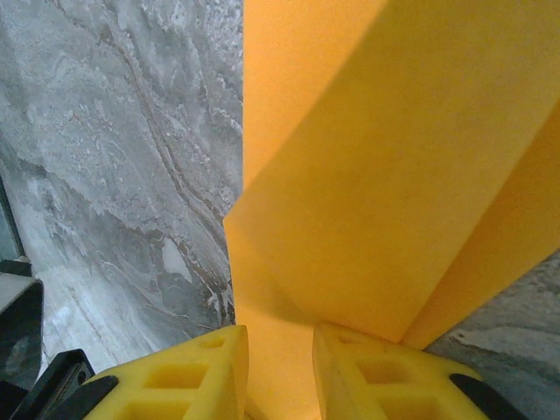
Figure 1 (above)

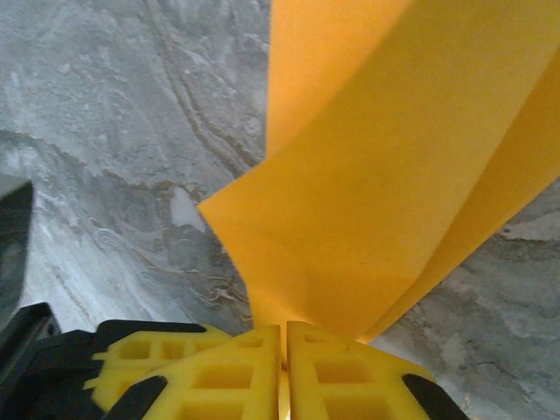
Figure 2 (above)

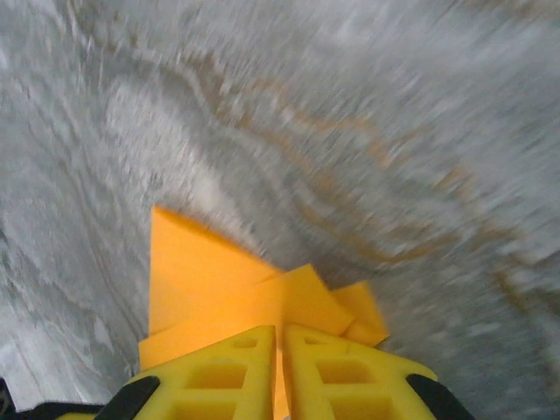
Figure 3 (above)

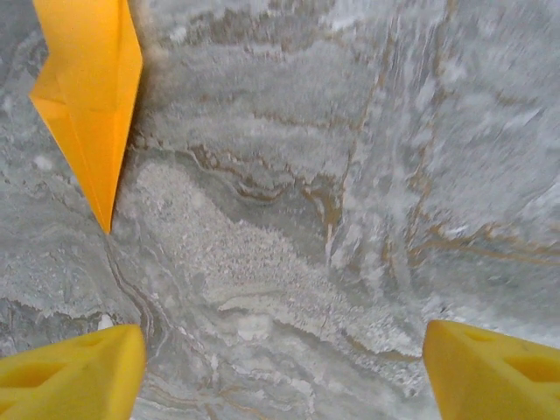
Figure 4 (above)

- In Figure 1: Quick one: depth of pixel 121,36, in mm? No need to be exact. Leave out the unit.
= 122
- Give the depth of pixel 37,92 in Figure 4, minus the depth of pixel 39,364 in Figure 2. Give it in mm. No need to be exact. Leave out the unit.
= 183
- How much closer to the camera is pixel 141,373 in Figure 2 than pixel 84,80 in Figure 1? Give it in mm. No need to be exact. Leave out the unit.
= 49
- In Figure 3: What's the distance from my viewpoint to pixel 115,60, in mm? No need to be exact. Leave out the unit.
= 126
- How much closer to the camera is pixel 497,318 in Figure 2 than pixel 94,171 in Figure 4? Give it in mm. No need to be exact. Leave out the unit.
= 191
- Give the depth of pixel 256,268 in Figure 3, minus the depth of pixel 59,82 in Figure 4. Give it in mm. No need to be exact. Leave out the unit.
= -157
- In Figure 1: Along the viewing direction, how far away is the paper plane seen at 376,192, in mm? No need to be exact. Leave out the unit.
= 69
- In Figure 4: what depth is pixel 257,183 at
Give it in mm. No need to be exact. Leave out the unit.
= 216
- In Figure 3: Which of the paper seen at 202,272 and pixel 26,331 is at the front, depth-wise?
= paper seen at 202,272
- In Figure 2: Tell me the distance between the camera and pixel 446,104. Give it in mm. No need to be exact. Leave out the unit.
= 68
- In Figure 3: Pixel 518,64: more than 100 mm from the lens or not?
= No.
